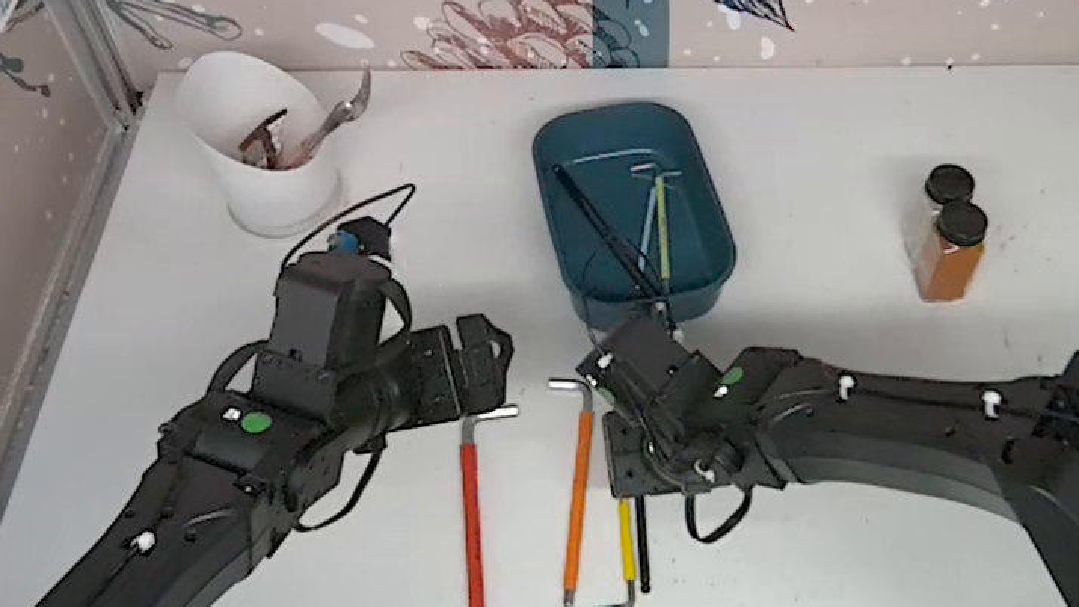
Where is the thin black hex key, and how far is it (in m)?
(639, 278), 1.062 m
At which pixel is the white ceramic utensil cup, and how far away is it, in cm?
(260, 124), 104.9 cm
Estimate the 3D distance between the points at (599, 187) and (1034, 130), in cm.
49.2
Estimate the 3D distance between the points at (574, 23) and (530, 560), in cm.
59.7
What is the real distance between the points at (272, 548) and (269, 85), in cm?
57.7
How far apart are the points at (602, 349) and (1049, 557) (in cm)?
31.9
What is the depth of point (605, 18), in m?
1.230
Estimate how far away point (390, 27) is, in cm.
123.2
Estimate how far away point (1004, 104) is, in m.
1.225
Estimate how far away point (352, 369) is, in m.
0.654
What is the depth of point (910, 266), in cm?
107.5
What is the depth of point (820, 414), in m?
0.628
